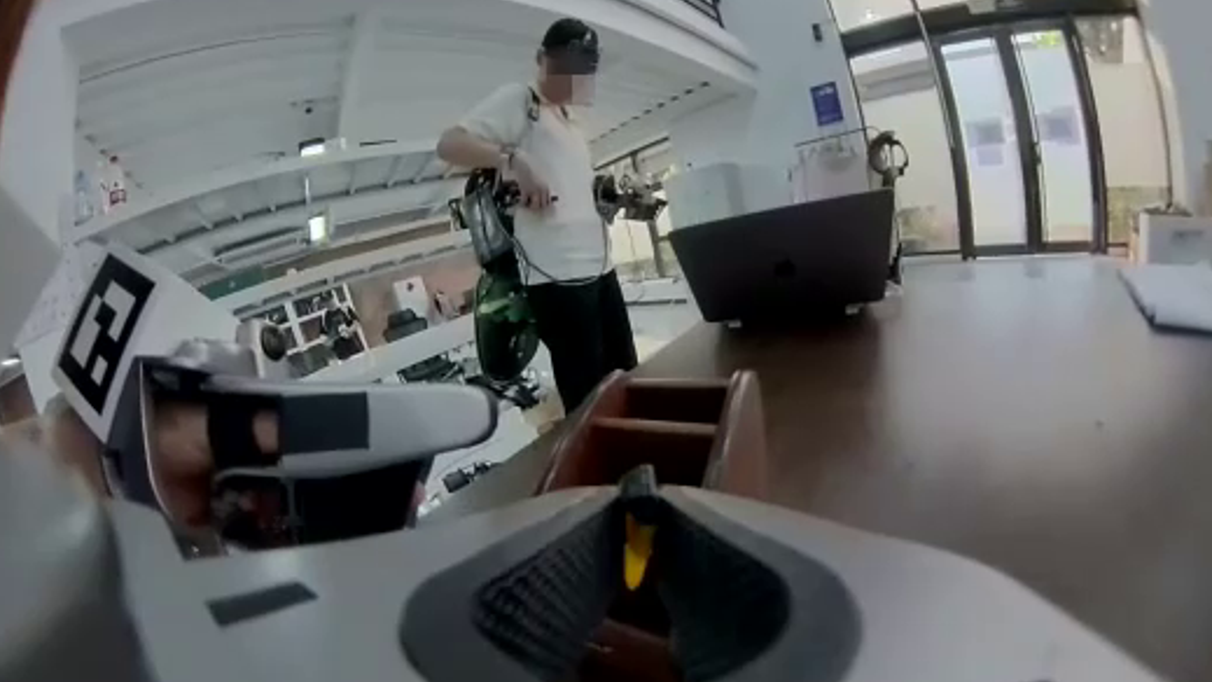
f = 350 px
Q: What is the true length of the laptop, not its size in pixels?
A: 0.294 m.
